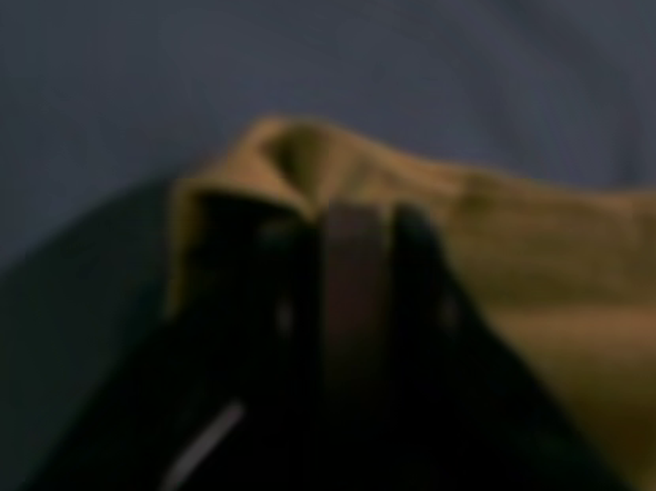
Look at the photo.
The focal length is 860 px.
is the camera less than 30cm away from pixel (482, 92)
=> yes
is the camera less than 30cm away from pixel (631, 130)
=> yes
is the camera less than 30cm away from pixel (267, 37)
=> yes
is the camera less than 9cm away from pixel (19, 215)
=> no
is the camera less than 7.8cm away from pixel (407, 136)
=> no
is the camera less than 6cm away from pixel (220, 19)
=> no
